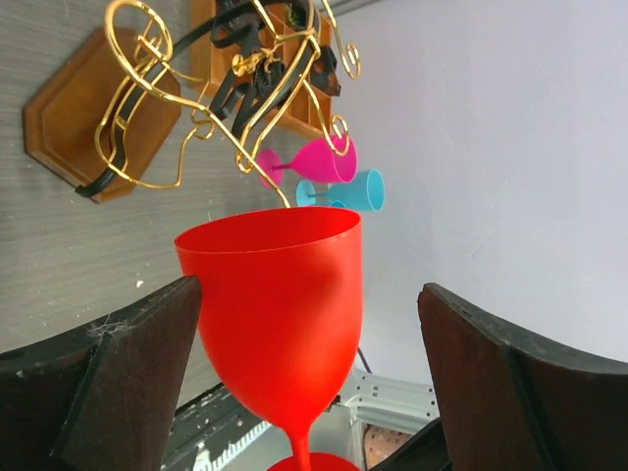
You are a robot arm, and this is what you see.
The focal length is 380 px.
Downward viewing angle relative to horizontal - 33°
